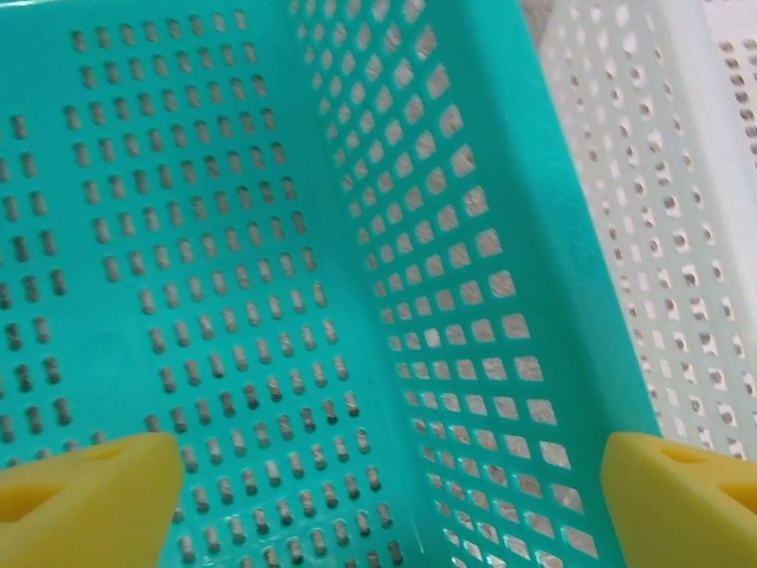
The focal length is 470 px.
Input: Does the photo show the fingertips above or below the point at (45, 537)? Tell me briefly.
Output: The fingertips appear above the point at (45, 537) in the photo.
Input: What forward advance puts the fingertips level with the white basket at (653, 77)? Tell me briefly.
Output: Around 0.088 meters to go.
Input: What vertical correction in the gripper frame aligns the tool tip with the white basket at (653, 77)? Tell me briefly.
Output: Go 0.068 meters up.
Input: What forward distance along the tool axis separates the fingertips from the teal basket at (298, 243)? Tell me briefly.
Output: Looks like 0.105 meters.
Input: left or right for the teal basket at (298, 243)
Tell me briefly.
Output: Going by the photo, left.
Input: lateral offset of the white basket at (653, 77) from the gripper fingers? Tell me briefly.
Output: Roughly 0.081 meters to the right.
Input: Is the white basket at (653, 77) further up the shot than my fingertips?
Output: Yes.
